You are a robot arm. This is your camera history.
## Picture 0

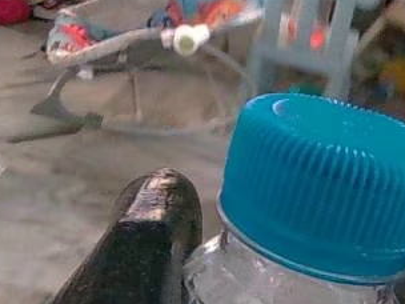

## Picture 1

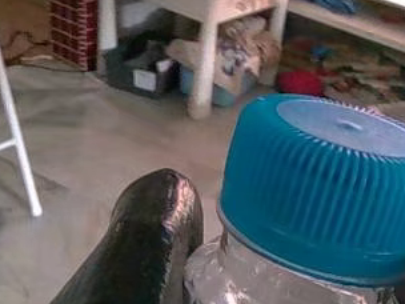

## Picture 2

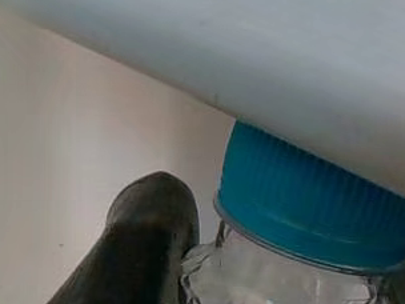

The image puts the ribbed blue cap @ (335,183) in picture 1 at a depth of 62 mm.
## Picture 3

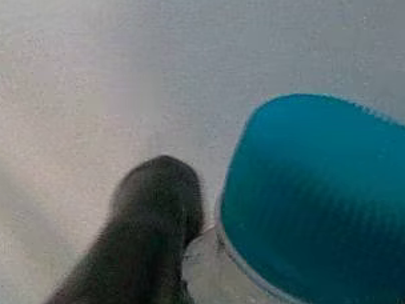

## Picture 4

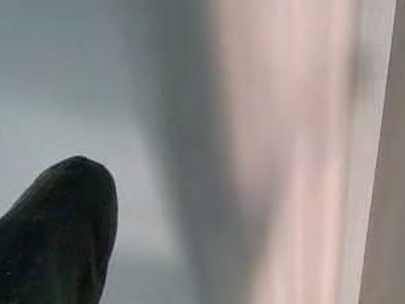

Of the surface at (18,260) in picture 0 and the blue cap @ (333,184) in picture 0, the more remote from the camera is the surface at (18,260) in picture 0.
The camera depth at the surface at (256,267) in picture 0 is 71 mm.
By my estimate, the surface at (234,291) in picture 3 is 72 mm from the camera.
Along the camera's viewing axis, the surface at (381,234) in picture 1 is 63 mm out.
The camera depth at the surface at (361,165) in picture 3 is 69 mm.
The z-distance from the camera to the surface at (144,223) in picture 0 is 73 mm.
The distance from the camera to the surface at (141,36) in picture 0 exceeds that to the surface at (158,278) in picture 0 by 1355 mm.
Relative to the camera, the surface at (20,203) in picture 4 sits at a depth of 83 mm.
